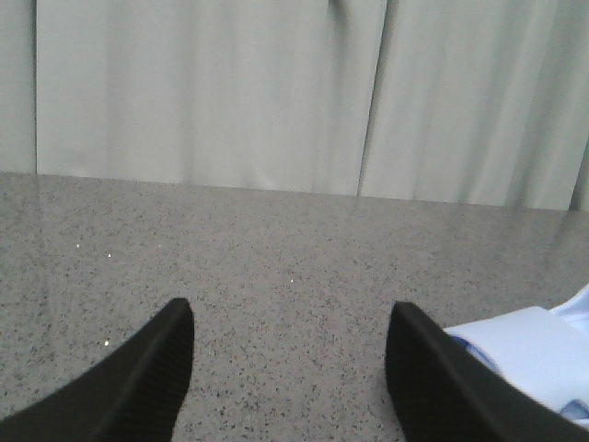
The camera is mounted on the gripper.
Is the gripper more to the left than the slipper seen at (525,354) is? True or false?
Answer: true
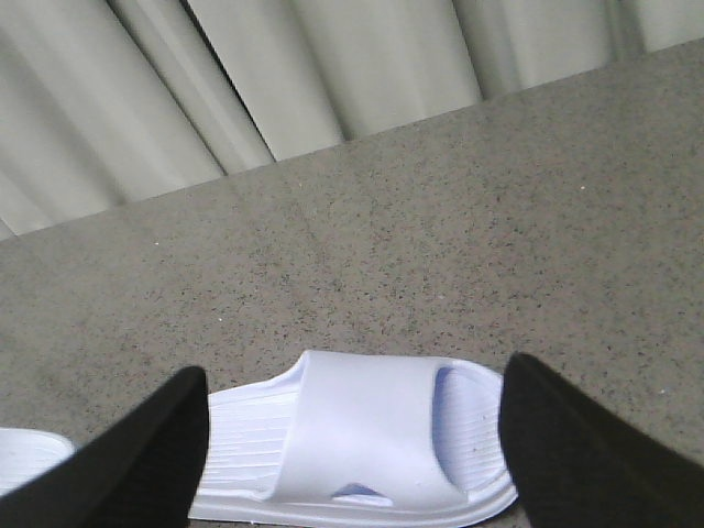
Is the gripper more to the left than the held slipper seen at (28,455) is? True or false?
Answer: false
